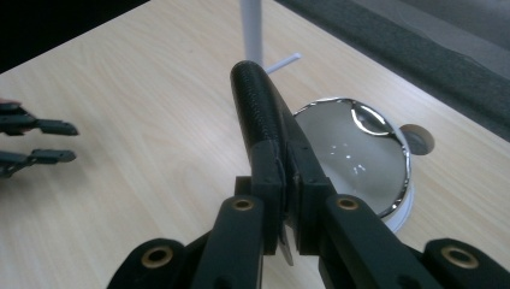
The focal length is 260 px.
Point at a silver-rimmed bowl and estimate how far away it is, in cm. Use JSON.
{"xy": [354, 152], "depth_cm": 23.5}
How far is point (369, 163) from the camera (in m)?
0.23
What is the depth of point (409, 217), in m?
0.30
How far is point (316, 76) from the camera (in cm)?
41.0
